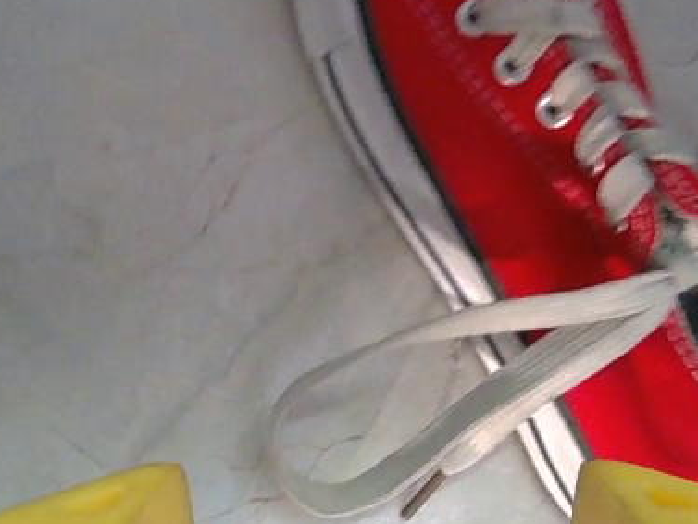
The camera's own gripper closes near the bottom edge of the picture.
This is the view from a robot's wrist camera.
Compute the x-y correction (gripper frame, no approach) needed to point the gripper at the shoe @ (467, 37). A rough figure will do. It's 2 cm right and 3 cm up.
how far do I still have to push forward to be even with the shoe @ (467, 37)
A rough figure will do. About 12 cm, forward only.
